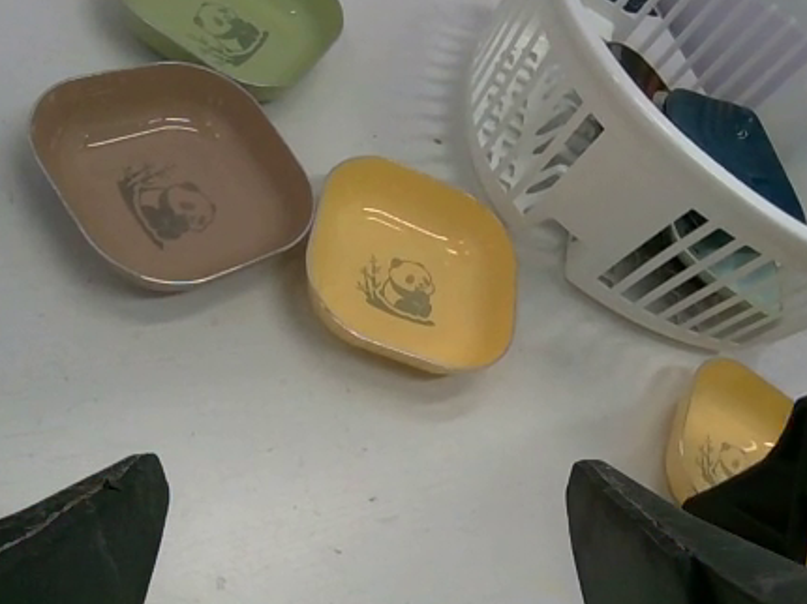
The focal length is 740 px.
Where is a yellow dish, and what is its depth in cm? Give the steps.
Position in the image: (410, 257)
Edges: (314, 232), (516, 304)
Size in the image = sqrt((516 - 314)**2 + (304 - 232)**2) = 214 px
Physical size ~ 14.0 cm
Depth = focal length * physical size / size in the image = 740 * 14.0 / 214 = 48.4 cm
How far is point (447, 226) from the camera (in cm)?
51.4
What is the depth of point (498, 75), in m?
0.608
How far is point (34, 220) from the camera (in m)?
0.405
